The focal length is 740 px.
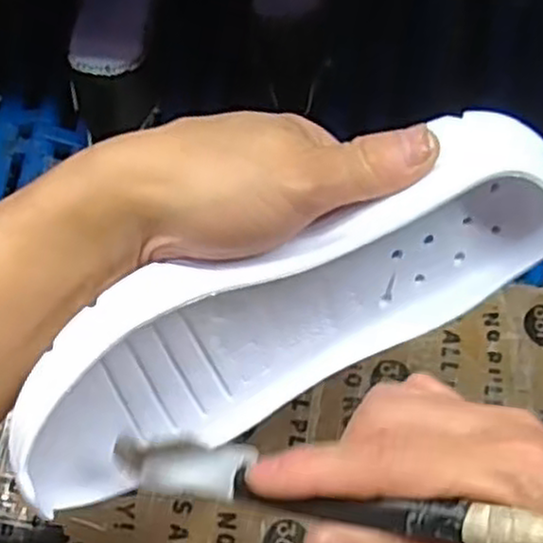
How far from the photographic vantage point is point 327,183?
0.290 meters

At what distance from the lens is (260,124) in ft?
0.967

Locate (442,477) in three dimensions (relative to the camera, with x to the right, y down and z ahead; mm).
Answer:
(55, 66, 235)

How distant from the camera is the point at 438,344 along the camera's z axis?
0.559m

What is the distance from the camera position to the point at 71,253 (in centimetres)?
28.0

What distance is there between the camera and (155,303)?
0.290 m

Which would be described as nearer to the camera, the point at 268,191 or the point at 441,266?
the point at 268,191

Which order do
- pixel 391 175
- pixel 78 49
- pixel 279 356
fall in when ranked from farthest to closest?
pixel 78 49 > pixel 279 356 > pixel 391 175

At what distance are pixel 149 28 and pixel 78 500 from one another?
42.8 cm

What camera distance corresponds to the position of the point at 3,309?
27.5 cm

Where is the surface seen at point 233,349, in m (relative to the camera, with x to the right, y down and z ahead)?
(-0.017, 0.035, 0.331)

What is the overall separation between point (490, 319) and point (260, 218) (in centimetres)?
34.0

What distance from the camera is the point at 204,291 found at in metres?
0.293

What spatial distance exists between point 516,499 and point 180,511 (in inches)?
12.83

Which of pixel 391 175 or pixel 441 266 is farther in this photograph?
pixel 441 266

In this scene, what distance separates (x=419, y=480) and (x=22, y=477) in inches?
5.83

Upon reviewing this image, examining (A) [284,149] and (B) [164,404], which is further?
(B) [164,404]

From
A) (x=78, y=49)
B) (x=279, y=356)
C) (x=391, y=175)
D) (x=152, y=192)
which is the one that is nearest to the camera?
(x=152, y=192)

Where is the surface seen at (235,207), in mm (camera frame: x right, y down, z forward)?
(-13, -22, 278)

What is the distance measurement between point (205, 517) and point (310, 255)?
0.271 meters

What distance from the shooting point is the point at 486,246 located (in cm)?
35.4

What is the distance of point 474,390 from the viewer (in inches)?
21.51

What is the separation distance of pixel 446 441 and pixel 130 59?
17.29 inches
